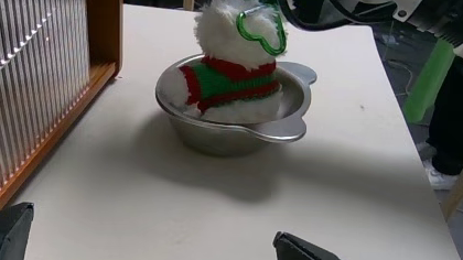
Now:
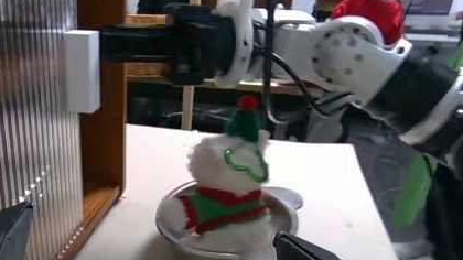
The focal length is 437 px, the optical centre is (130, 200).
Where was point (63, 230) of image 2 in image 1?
[54, 101]
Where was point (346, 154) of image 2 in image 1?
[363, 38]
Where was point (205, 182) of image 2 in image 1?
[213, 52]
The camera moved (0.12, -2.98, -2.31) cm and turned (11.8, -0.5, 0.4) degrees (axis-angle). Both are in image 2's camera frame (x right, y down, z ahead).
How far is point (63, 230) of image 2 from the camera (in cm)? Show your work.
Match in image 1: (54, 101)
Lens distortion: small
Corrected for the turn = (54, 101) rotated by (-11.8, 0.5, -0.4) degrees = (59, 193)
Shift in y = 193 - 230 = -37 px
Pixels from centre = 193 - 200 = -7 px
Depth = (focal length × move down - pixels from centre × move ahead) / shift = (437 × (-2.98) - (-7) × (-2.31)) / (-37) = (-1302.26 - 16.17) / (-37) = -1318.43 / (-37) = 35.6 cm
